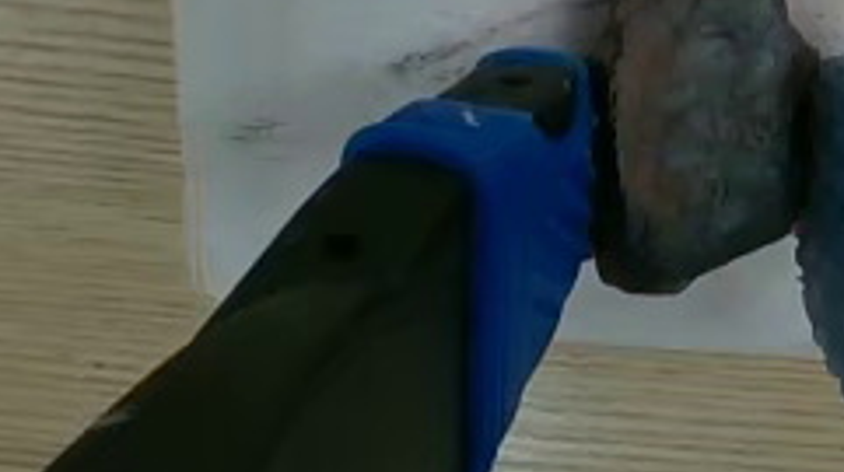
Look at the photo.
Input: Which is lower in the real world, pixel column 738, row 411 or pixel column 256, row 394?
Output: Pixel column 738, row 411 is lower.
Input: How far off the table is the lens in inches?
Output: It's 4.6 in up.
